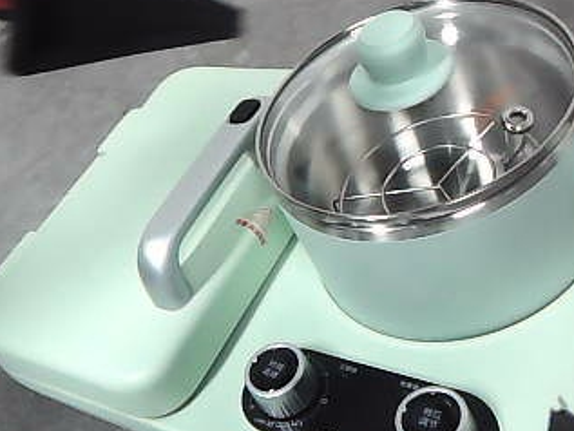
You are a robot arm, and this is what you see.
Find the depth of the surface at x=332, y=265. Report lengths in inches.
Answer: 15.7
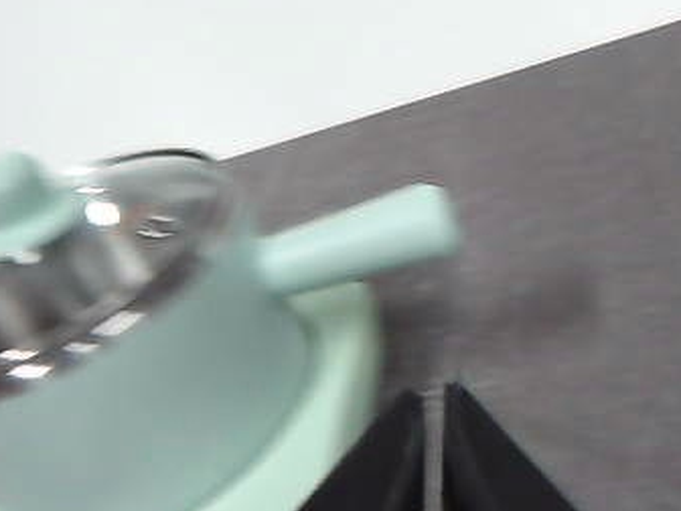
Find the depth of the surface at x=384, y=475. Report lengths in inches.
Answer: 3.8
